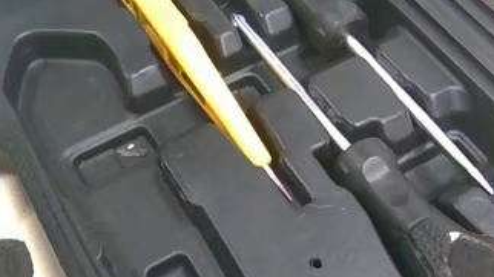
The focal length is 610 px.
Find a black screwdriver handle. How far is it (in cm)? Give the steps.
Position in the image: (414, 228)
Endpoints: (398, 265), (455, 226)
Size in pixels = √((455 − 398)² + (265 − 226)²) = 69 px
True size ≈ 1.9 cm
Distance = focal length × true size / size in pixels = 610 × 1.9 / 69 = 16.8 cm
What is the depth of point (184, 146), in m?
0.186
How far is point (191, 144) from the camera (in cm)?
18.7
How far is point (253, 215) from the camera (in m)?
0.175
